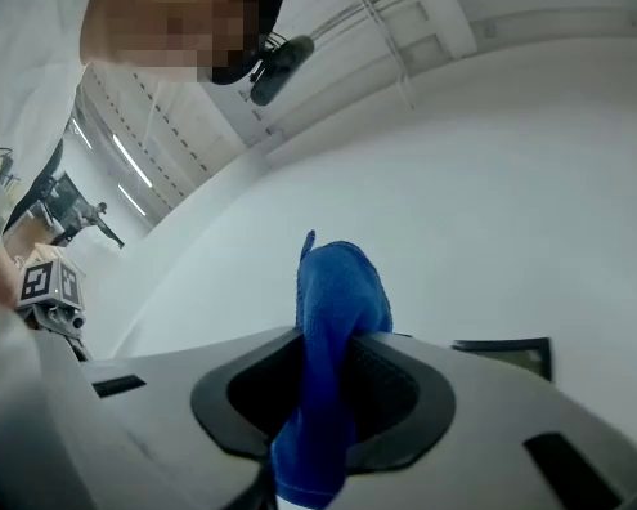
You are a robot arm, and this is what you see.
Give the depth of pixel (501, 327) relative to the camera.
~130 millimeters
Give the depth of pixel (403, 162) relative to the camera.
~431 millimeters
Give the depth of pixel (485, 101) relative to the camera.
~401 millimeters
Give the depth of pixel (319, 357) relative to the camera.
~101 millimeters
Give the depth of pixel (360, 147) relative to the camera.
~683 millimeters
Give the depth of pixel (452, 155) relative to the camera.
~339 millimeters
